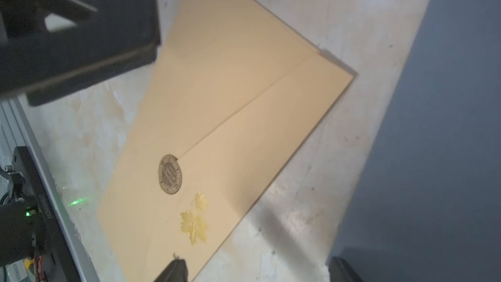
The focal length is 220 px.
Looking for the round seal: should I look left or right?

left

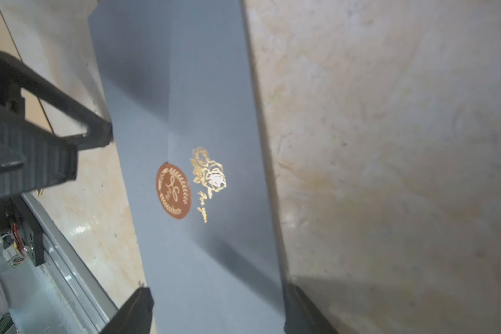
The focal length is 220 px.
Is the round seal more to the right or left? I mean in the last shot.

left

